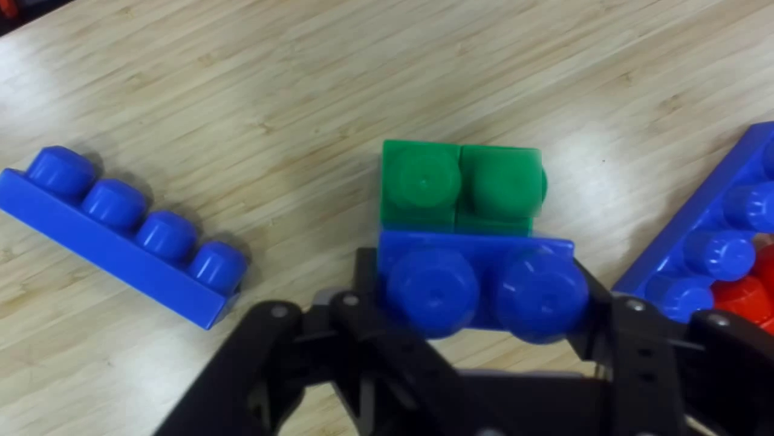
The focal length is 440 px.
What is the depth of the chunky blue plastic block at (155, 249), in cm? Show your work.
Physical size ≈ 12.3 cm
Edges: (24, 172), (235, 297)
Apparent size = sqrt((235 - 24)^2 + (297 - 172)^2) = 245 px
Depth = focal length * physical size / apparent size = 440 * 12.3 / 245 = 22.1 cm
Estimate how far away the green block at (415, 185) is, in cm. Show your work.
Physical size ≈ 2.9 cm
Edges: (382, 183), (460, 188)
Apparent size = sqrt((460 - 382)^2 + (188 - 183)^2) = 78 px
Depth = focal length * physical size / apparent size = 440 * 2.9 / 78 = 16.4 cm
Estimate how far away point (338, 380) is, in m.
0.120
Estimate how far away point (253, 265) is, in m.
0.258
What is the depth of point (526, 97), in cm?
25.0
